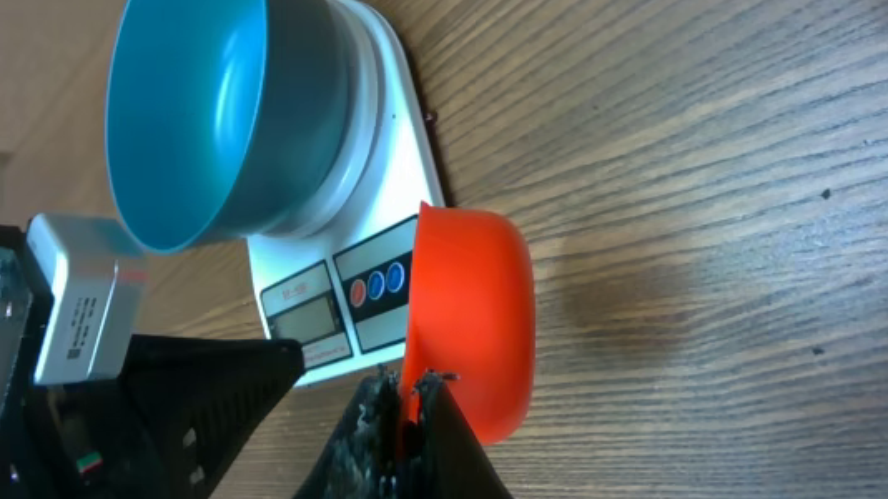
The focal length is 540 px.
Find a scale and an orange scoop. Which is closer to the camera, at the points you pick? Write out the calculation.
Scale: at (331, 260), depth ≈ 29.9 cm
Orange scoop: at (473, 321), depth ≈ 12.0 cm
Comparison: 12.0 < 29.9
Closer to the camera: orange scoop
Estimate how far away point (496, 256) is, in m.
0.13
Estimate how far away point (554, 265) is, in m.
0.24
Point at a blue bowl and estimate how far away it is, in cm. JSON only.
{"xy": [228, 77], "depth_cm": 33.7}
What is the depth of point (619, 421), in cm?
21.4
